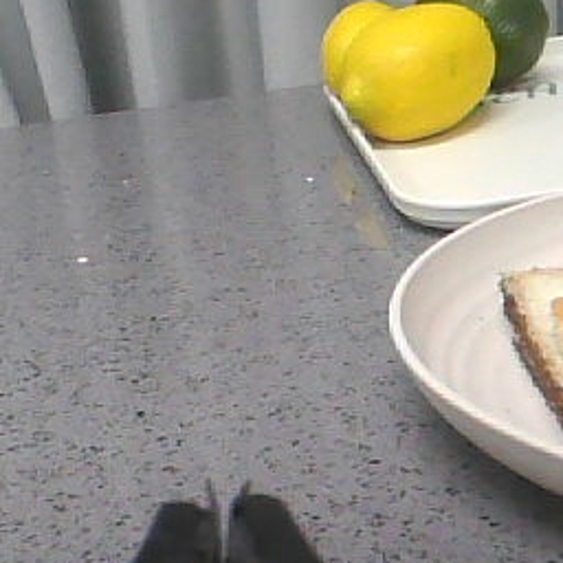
Ignore everything else; how wide is the lemon at (418,69)? -> For the lemon at (418,69), the width is 7.3 centimeters.
